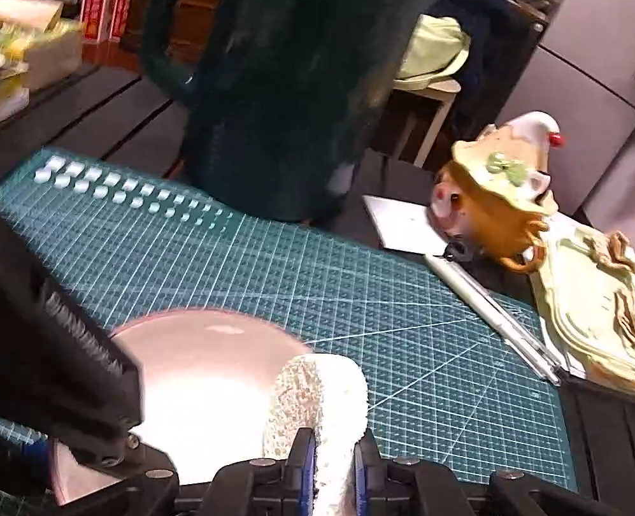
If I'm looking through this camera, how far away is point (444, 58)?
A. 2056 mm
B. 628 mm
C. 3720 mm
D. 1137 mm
D
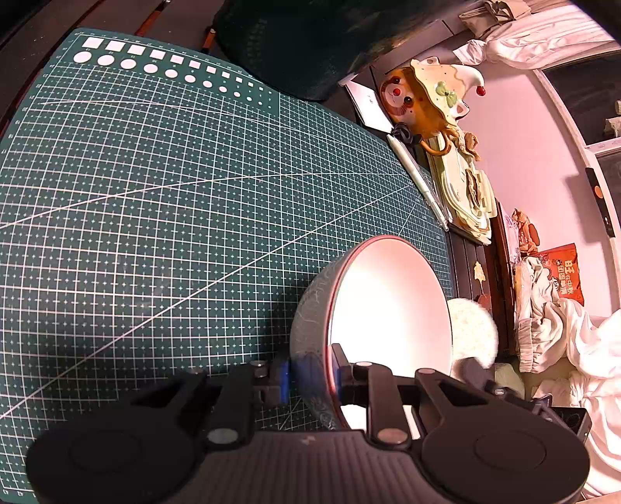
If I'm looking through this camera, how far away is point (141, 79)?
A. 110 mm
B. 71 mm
A
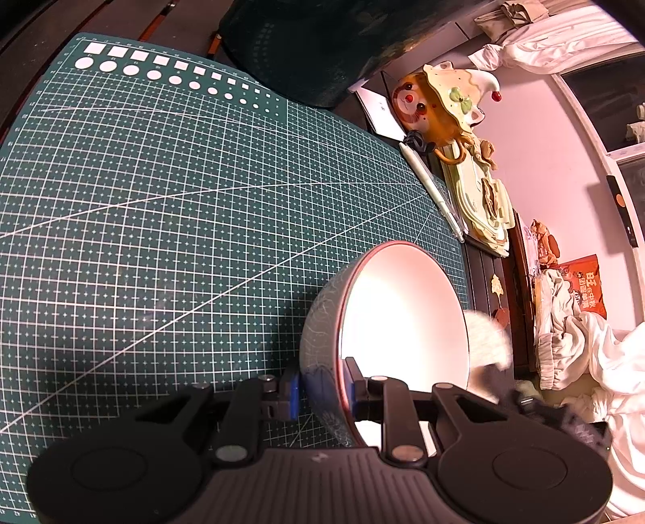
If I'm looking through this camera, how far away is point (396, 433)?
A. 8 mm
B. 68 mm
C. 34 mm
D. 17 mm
B
